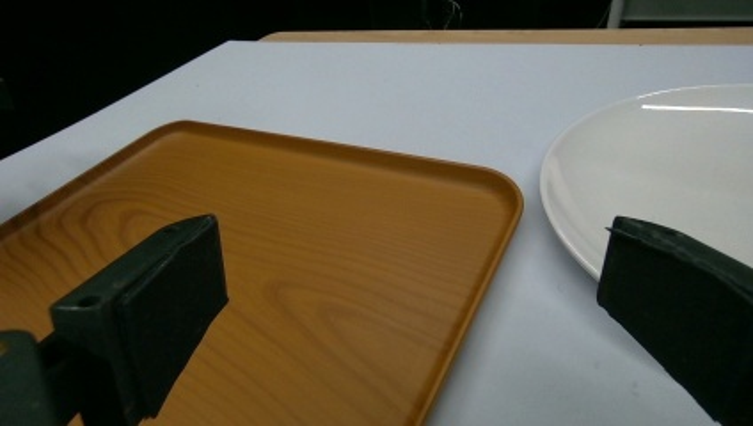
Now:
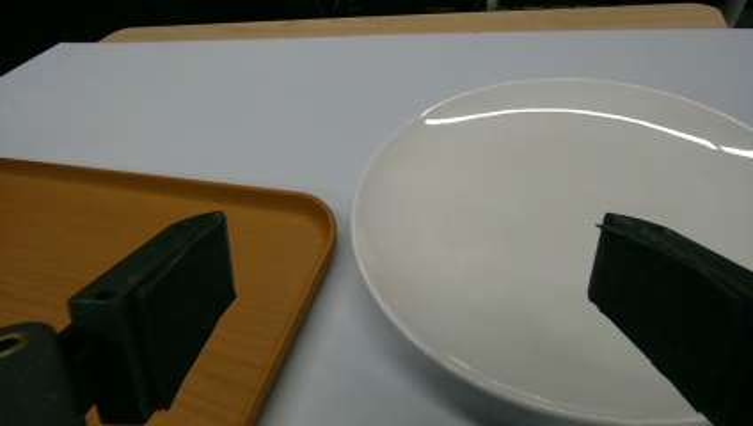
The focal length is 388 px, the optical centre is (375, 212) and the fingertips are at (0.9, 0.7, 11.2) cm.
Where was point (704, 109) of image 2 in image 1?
out of view
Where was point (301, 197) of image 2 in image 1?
[482, 171]
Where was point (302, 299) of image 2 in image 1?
[492, 256]
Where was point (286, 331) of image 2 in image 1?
[478, 281]
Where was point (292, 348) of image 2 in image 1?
[482, 298]
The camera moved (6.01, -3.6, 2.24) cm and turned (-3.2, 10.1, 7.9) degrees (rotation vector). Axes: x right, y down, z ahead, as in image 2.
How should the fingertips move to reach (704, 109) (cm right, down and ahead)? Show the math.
Match in image 1: out of view, so can't triangulate
Depth ~ 21.4 cm
Right of the camera ~ 18.3 cm
Down from the camera ~ -5.8 cm
Offset = (right, down, depth) - fingertips = (18.3, -5.8, 21.4) - (0.9, 0.7, 11.2) = (17.4, -6.5, 10.2) cm
Is that point where the fingertips would close? no
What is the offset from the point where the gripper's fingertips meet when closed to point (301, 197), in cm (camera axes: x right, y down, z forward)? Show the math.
Match in image 1: (482, 171)
Lens distortion: small
Corrected for the turn = (482, 171) rotated by (3.2, -10.1, -7.9) degrees = (404, 141)
Parallax in x = 404 - 301 = 103 px
Pixels from centre = 404 - 375 = 29 px
Depth = (focal length * move right - pixels from centre * move ahead) / parallax = (388 * 6.01 - 29 * 2.24) / 103 = (2331.88 - 64.96) / 103 = 2266.92 / 103 = 22.0 cm
Right of the camera = (x - centre x) * depth / focal length = (301 - 375) * 22.0 / 388 = -4.2 cm
Down from the camera = (y - centre y) * depth / focal length = (197 - 212) * 22.0 / 388 = -0.9 cm
Offset = (right, down, depth) - fingertips = (-4.2, -0.9, 22.0) - (0.9, 0.7, 11.2) = (-5.1, -1.6, 10.8) cm
Is that point where the fingertips would close? no
